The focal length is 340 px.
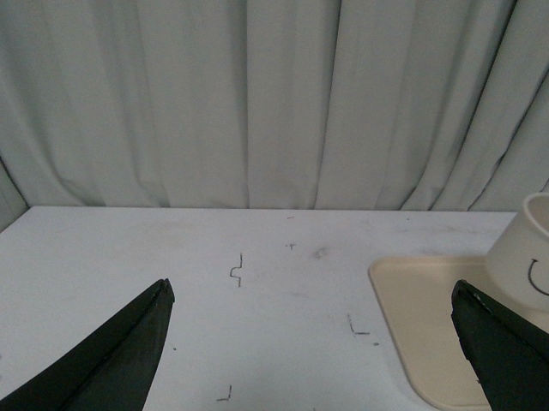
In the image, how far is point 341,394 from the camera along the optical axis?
33.3 cm

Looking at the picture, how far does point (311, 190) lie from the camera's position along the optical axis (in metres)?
0.59

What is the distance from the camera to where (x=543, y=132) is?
52.2 centimetres

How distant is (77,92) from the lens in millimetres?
479

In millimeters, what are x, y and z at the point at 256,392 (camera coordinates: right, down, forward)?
(-17, 178, 333)

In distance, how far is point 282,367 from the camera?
0.36 meters

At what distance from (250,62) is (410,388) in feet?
1.42

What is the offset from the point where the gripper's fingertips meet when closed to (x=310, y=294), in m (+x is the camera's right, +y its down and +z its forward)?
(0.038, 0.089, 0.345)

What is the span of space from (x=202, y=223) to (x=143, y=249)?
10.6 centimetres

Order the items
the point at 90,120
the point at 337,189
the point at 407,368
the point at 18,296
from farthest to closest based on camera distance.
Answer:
the point at 337,189 → the point at 90,120 → the point at 18,296 → the point at 407,368

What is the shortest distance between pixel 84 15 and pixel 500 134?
605mm

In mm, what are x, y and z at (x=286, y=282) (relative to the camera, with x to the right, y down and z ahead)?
(17, 97, 467)

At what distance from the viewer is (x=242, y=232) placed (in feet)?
1.85

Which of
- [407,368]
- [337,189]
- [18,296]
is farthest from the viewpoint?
[337,189]

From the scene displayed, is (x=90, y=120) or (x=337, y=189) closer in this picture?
(x=90, y=120)

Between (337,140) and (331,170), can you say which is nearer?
(337,140)

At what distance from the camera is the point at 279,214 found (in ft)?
2.02

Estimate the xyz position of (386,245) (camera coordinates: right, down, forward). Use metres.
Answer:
(0.177, 0.055, 0.541)

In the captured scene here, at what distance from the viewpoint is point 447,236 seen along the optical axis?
565 mm

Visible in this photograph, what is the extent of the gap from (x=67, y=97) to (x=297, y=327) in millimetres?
453

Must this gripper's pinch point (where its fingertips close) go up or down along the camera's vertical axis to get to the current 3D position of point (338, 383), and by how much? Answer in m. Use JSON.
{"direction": "down", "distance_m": 0.153}

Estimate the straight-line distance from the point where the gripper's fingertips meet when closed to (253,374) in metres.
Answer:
0.29

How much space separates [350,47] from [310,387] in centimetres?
41.0

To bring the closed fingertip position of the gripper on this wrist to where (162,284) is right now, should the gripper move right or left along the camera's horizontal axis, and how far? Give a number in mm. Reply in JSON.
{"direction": "left", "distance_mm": 40}

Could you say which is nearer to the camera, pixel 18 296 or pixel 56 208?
pixel 18 296

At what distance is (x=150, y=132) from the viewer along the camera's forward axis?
0.53 meters

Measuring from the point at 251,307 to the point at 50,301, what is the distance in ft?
0.84
